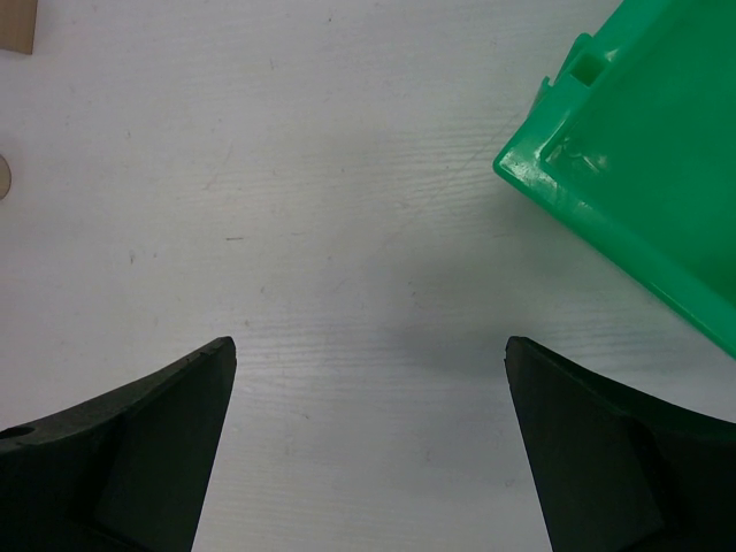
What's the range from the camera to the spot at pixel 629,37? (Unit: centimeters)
11.8 centimeters
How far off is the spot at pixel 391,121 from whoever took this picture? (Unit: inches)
8.2 inches
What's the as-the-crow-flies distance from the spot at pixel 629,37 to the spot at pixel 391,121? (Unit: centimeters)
10.9 centimeters
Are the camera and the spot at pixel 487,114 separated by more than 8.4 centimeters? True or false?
true
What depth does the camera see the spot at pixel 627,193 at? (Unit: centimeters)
18.9 centimeters
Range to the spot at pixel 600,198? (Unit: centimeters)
19.2 centimeters
